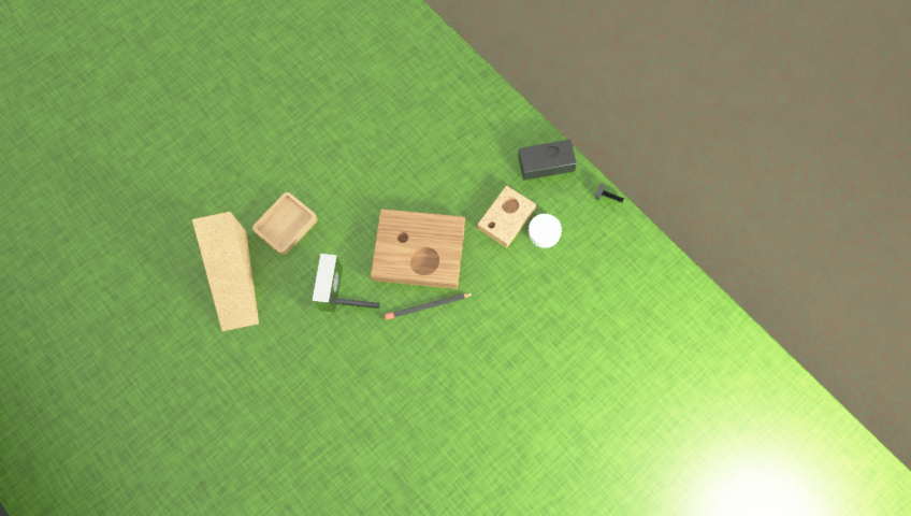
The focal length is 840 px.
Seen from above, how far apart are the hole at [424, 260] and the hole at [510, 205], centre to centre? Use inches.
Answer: 5.8
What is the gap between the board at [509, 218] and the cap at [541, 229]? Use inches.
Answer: 0.3
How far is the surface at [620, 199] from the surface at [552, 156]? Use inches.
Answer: 4.5
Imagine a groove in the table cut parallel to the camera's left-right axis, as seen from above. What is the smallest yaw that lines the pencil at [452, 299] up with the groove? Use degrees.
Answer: 15
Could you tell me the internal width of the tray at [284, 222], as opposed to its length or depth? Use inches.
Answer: 2.1
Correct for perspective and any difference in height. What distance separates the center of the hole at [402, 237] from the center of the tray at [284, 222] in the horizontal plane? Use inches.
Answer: 6.9
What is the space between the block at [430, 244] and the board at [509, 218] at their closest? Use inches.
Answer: 0.7
